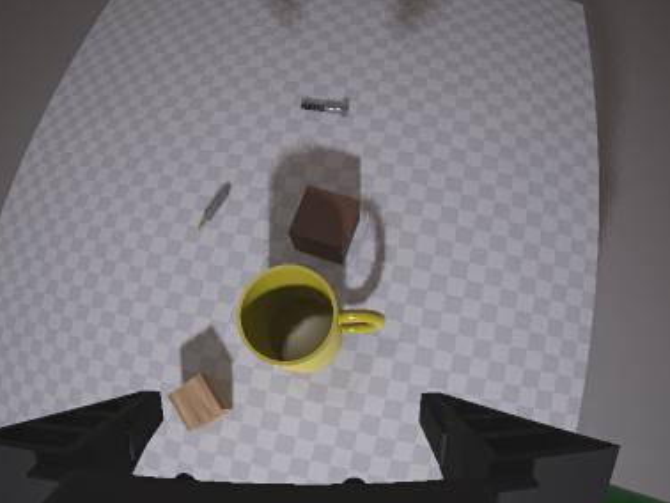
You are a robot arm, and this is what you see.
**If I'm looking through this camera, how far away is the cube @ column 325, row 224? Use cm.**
39.5 centimetres

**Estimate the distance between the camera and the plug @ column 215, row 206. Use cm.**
45.2 centimetres

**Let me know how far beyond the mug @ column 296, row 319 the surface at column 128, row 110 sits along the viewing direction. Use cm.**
9.8 centimetres

